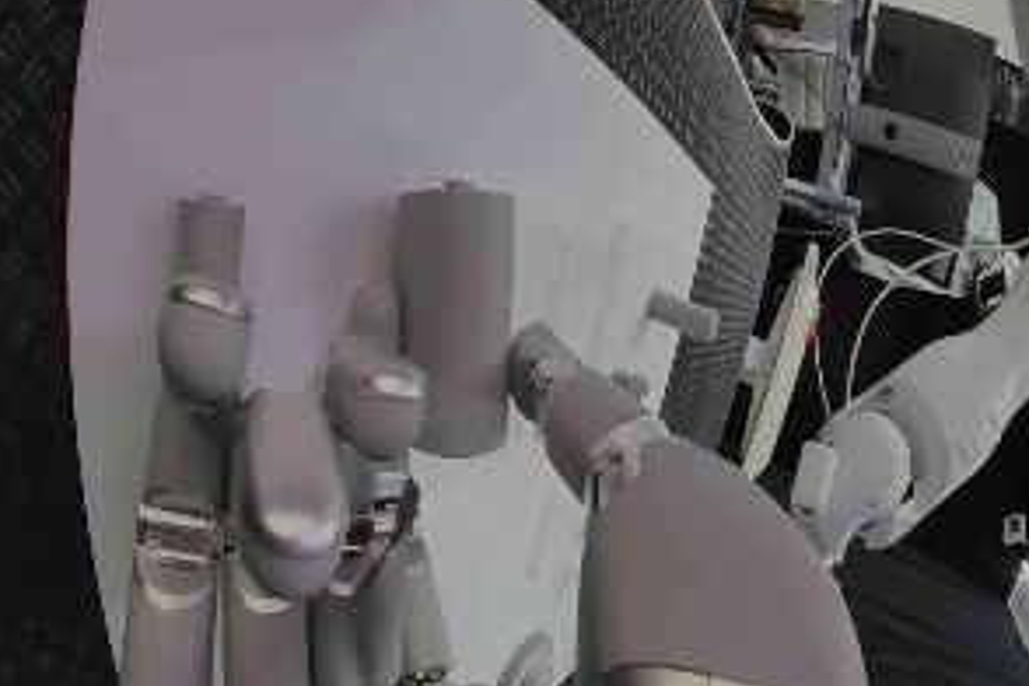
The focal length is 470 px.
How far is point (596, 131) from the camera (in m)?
0.19
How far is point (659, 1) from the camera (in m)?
0.20
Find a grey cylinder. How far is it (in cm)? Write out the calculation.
Position in the image: (453, 243)
Edge pixels: (404, 320), (509, 320)
Size in the image = 509 - 404 = 105 px
Real size ~ 2.9 cm
Depth = focal length * real size / size in the image = 470 * 2.9 / 105 = 13.0 cm
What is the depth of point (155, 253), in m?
0.09
